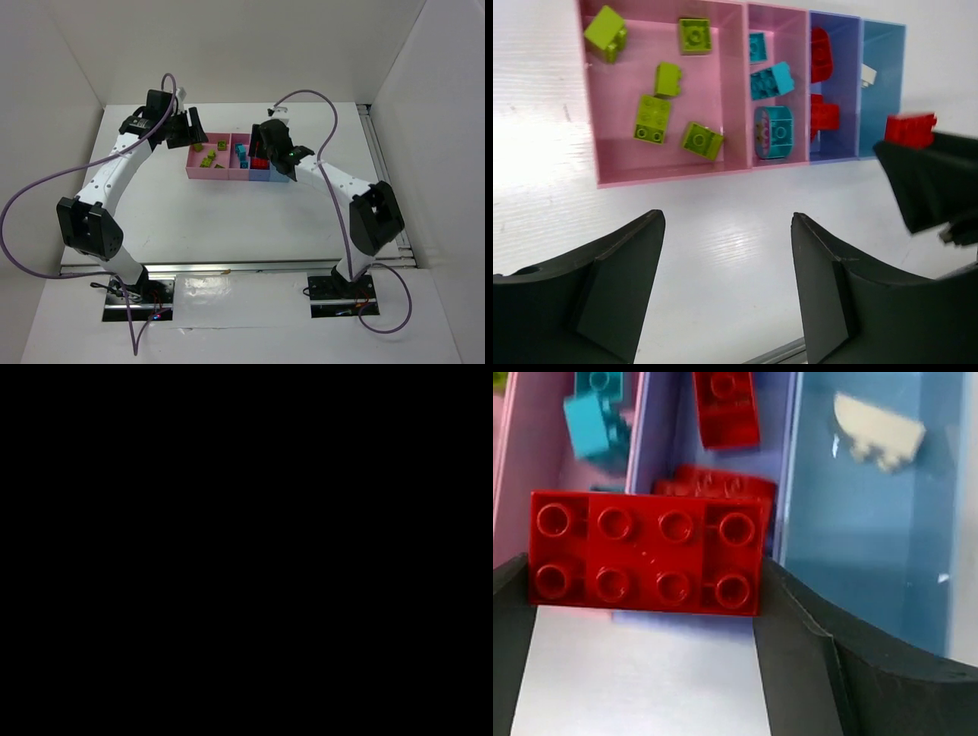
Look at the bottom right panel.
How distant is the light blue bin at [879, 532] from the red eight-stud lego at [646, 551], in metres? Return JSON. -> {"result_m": 0.196}
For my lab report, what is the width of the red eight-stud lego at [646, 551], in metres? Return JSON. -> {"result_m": 0.031}
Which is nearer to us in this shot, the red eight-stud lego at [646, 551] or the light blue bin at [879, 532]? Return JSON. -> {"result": "red eight-stud lego"}
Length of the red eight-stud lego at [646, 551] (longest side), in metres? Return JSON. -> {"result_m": 0.063}
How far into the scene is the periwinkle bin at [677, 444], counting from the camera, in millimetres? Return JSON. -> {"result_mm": 309}
